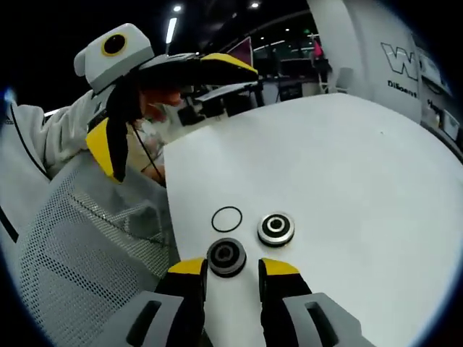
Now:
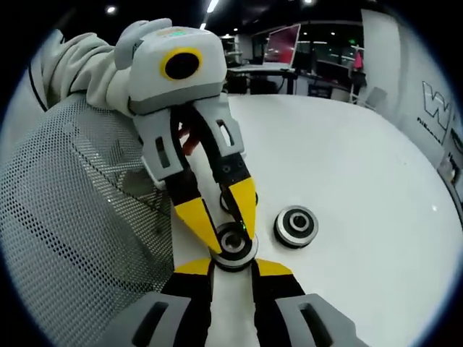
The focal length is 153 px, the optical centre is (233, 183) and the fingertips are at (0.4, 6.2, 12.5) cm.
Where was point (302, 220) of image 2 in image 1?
[278, 222]
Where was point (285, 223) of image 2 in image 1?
[264, 228]
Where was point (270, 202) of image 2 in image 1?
[252, 214]
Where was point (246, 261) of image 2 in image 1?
[238, 267]
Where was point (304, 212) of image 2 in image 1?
[279, 216]
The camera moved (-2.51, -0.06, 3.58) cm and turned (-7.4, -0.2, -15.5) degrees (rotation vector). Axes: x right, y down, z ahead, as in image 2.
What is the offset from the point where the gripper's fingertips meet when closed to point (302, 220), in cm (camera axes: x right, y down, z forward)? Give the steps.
Same point in image 1: (278, 222)
Lens distortion: too large to triangulate
Depth ≈ 13.1 cm
Right of the camera ≈ 6.5 cm
Down from the camera ≈ 3.5 cm
From the fingertips = (right, down, depth) − fingertips = (6.5, 3.5, 13.1) − (0.4, 6.2, 12.5) = (6.1, -2.7, 0.6) cm
Between the fingers? no
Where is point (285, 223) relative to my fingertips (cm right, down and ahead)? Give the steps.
Same point in image 1: (264, 228)
Lens distortion: too large to triangulate
Depth ≈ 13.1 cm
Right of the camera ≈ 4.7 cm
Down from the camera ≈ 3.7 cm
From the fingertips = (right, down, depth) − fingertips = (4.7, 3.7, 13.1) − (0.4, 6.2, 12.5) = (4.3, -2.5, 0.6) cm
Between the fingers? no
